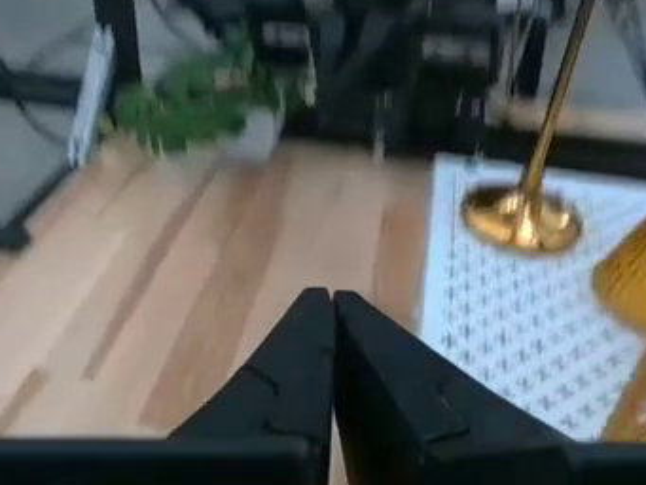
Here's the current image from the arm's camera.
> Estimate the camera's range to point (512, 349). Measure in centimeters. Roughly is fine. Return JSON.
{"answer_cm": 28}
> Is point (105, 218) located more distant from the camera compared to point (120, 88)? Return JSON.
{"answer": false}
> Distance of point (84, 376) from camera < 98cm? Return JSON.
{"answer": true}
